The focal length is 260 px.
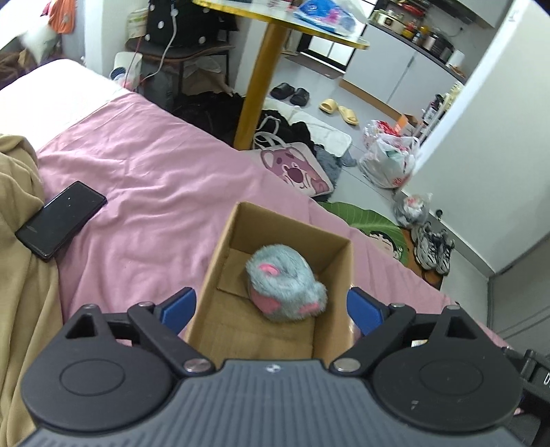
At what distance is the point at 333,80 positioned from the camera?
2152mm

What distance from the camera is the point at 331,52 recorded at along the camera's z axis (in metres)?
2.300

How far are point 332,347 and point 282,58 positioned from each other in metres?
2.714

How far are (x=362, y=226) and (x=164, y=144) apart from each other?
0.917 meters

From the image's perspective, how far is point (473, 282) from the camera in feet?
3.750

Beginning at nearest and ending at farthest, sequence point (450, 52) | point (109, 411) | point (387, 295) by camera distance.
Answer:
point (109, 411) → point (387, 295) → point (450, 52)

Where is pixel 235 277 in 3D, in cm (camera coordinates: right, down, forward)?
(-4.8, 6.4, 32.8)

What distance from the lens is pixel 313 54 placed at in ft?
7.942

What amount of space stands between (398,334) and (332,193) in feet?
3.720

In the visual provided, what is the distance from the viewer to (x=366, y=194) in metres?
1.245

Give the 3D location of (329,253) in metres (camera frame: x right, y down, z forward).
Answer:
(0.074, 0.031, 0.327)

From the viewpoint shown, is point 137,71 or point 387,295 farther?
point 137,71

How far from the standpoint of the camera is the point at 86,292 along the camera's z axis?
25.0 cm

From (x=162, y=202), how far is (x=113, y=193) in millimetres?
90

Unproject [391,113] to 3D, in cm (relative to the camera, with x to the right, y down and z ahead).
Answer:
(109.1, -106.5, 199.5)

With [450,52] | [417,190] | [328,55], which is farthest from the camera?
[328,55]

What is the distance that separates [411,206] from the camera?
1.131 meters

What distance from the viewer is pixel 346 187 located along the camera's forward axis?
4.032 ft

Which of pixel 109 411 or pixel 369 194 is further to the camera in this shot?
pixel 369 194

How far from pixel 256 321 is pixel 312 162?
920mm

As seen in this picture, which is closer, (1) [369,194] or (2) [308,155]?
(2) [308,155]

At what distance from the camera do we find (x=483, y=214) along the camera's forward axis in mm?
1032

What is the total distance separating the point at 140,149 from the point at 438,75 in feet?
7.525
